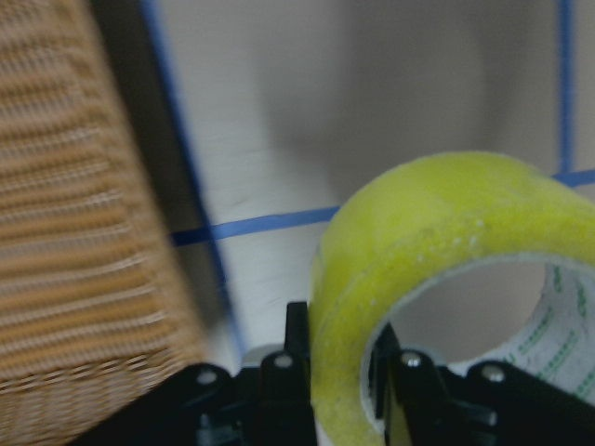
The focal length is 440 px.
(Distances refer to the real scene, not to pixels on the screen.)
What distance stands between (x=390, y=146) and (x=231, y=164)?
101mm

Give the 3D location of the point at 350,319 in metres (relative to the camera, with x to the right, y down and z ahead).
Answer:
(0.012, 0.026, 0.117)

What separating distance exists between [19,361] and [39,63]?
19.2 cm

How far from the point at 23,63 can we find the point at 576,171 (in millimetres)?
337

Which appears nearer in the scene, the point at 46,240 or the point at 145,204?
the point at 145,204

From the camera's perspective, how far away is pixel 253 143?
0.894ft

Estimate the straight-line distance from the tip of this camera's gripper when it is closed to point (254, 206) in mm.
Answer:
142

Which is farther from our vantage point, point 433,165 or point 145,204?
point 145,204

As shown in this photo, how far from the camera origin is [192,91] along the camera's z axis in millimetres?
262

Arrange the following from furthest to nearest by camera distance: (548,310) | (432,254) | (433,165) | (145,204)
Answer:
(145,204) > (548,310) > (433,165) > (432,254)

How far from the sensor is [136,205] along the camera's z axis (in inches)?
9.58

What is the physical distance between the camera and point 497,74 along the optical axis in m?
0.264

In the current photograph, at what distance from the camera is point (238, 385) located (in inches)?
4.32

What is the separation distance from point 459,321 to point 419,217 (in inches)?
8.95

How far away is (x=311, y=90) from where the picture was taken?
26.4 centimetres

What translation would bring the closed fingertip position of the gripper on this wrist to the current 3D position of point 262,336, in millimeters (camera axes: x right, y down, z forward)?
(-42, 44, 154)

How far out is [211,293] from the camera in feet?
0.990

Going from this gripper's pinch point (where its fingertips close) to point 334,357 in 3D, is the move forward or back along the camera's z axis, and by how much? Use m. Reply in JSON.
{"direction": "back", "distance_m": 0.038}

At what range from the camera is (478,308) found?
312 mm

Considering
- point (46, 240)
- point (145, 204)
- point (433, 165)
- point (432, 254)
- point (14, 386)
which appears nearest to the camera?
point (432, 254)

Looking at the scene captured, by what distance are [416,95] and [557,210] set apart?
0.576ft

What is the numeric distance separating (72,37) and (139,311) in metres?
0.165

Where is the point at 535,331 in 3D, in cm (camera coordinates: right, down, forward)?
(9.5, 4.5, 17.9)

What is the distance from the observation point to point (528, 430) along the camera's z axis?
9.1 cm

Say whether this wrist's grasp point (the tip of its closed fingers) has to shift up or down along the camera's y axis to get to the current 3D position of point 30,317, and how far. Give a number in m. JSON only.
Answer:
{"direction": "down", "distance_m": 0.023}

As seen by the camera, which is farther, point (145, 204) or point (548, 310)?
point (145, 204)

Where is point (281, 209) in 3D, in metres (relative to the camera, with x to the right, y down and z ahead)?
(-0.016, -0.008, 0.286)
